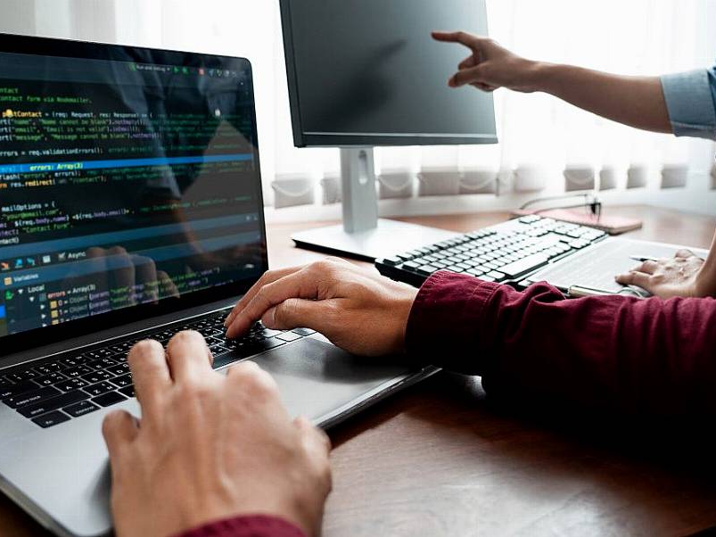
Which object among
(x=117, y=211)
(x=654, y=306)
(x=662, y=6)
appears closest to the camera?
(x=654, y=306)

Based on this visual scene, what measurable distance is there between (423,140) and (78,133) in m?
0.70

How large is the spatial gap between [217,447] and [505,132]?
1394 mm

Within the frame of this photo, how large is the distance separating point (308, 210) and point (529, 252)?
64 centimetres

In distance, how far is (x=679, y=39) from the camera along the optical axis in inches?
70.2

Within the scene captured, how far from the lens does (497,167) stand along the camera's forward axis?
5.34ft

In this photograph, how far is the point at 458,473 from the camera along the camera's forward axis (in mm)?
433

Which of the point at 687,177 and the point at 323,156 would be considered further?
the point at 687,177

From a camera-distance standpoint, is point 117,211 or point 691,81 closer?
point 117,211

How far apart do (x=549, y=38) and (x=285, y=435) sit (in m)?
1.49

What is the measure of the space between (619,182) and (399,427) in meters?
1.51

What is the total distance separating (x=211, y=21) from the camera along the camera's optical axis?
4.10 ft

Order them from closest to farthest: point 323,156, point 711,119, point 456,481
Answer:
point 456,481 → point 711,119 → point 323,156

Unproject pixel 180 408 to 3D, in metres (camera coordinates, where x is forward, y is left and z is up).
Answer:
(0.38, 0.10, -0.08)

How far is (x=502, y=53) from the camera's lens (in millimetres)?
1191

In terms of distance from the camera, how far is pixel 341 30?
103 cm

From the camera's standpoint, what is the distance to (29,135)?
0.58 meters

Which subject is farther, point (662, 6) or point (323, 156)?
point (662, 6)

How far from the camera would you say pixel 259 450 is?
1.17 ft

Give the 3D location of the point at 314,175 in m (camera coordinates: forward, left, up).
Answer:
(1.39, 0.09, 0.20)

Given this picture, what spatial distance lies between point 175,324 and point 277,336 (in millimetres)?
113

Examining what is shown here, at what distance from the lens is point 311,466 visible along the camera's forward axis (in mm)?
366

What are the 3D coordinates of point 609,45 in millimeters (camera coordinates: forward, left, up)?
(1689, -638, 567)
